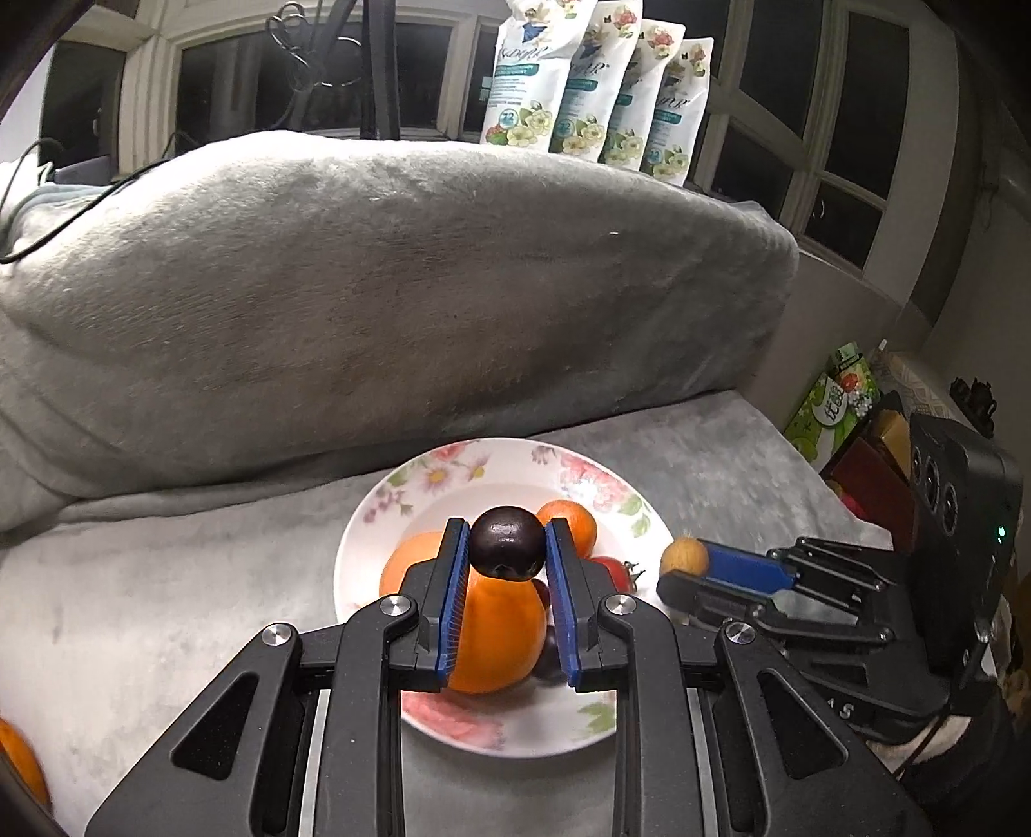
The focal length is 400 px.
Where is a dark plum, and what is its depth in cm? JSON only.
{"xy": [506, 541], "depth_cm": 10.9}
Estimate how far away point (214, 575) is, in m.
0.169
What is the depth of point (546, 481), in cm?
23.9
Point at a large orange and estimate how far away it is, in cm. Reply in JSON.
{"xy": [489, 633], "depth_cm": 13.0}
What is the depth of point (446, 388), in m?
0.226
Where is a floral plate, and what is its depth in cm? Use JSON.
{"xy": [583, 740], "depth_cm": 12.2}
